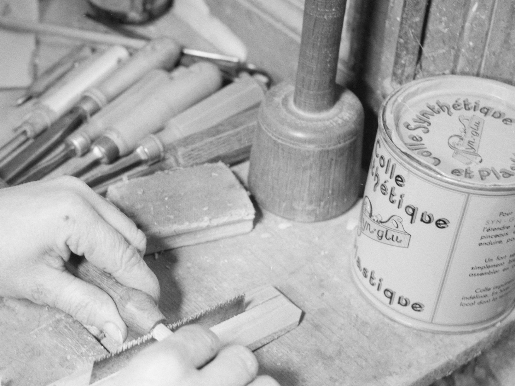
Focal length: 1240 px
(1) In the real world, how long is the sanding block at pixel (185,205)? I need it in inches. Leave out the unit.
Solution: 4
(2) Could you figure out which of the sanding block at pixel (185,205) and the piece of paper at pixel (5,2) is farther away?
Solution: piece of paper
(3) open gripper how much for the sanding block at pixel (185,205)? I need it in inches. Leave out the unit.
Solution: 2
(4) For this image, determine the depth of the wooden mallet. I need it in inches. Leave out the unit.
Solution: 33
